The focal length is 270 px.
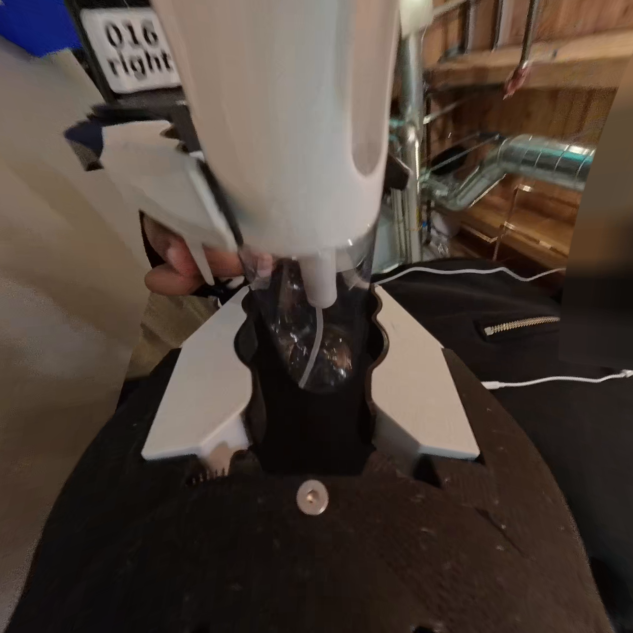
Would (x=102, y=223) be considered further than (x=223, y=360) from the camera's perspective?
Yes

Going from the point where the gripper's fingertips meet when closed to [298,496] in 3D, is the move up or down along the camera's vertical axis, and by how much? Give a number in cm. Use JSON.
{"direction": "down", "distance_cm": 4.9}

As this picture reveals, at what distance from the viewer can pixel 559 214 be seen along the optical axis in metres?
2.361

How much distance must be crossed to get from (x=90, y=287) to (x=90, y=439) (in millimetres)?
166

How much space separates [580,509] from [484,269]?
26.3 cm

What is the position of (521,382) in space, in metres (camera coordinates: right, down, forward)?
(0.175, 0.057, 0.227)

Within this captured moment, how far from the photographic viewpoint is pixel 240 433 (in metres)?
0.068

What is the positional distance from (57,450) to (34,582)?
0.215 metres

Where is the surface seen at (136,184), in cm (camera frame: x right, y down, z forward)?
(-5.1, -3.7, 7.5)

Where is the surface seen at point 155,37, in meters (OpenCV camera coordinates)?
(-0.084, -0.145, 0.138)

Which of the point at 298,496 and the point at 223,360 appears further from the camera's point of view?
the point at 223,360

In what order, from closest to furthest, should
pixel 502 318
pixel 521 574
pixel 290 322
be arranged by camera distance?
pixel 521 574, pixel 290 322, pixel 502 318

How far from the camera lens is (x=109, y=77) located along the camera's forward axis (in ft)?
0.457

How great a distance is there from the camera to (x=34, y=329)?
0.218 m

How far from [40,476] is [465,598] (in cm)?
25.8

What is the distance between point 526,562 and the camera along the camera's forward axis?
4.3 cm

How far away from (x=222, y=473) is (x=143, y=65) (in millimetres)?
203

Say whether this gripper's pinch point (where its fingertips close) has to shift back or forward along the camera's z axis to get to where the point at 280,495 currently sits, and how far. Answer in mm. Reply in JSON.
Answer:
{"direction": "back", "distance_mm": 102}

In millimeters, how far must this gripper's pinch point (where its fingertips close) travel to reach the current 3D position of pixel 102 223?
382

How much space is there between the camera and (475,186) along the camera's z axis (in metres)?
2.088

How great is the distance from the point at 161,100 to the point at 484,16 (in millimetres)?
3477

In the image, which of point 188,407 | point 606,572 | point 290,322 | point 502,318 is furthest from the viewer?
point 502,318

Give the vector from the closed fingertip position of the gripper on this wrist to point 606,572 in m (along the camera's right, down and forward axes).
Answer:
(0.178, 0.172, 0.011)

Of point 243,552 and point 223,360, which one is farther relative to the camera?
point 223,360

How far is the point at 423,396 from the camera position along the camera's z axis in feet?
0.246

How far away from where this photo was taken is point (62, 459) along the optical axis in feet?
0.636

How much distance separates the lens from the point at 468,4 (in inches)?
89.14
